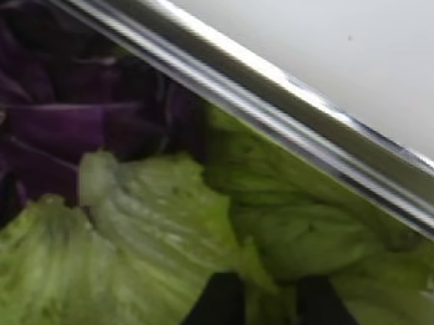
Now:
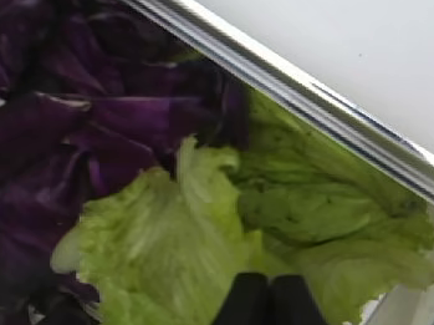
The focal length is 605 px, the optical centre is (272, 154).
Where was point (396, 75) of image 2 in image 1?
[394, 64]
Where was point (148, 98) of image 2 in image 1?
[77, 106]
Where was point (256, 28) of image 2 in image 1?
[221, 10]
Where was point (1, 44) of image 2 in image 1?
out of view
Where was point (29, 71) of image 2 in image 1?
out of view
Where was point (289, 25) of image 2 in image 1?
[260, 6]
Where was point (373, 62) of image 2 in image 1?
[366, 49]
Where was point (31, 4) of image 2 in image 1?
out of view
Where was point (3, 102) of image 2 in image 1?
out of view
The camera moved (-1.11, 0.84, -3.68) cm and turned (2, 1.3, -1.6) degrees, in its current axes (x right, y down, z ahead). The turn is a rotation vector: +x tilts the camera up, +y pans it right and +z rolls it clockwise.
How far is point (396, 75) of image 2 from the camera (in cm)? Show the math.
Same point in image 1: (394, 64)
Lens distortion: small
Without the rotation = (394, 64) rotated by (-2, -1.3, 1.6) degrees = (381, 89)
Shift in x = 381 - 396 = -15 px
Pixels from centre = 381 - 272 = 109 px
Depth = (focal length × move right - pixels from centre × move ahead) / shift = (605 × (-1.11) - 109 × (-3.68)) / (-15) = (-671.55 - (-401.12)) / (-15) = -270.43 / (-15) = 18.0 cm
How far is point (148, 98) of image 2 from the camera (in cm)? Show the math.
Same point in image 1: (77, 106)
Lens distortion: small
Without the rotation = (77, 106) rotated by (-2, -1.3, 1.6) degrees = (63, 121)
Shift in x = 63 - 148 = -85 px
Pixels from centre = 63 - 272 = -209 px
Depth = (focal length × move right - pixels from centre × move ahead) / shift = (605 × (-1.11) - (-209) × (-3.68)) / (-85) = (-671.55 - 769.12) / (-85) = -1440.67 / (-85) = 16.9 cm
